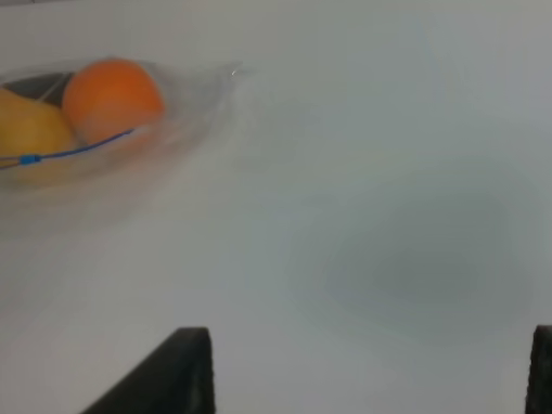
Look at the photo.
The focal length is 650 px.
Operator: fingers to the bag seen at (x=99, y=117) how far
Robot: 424 mm.
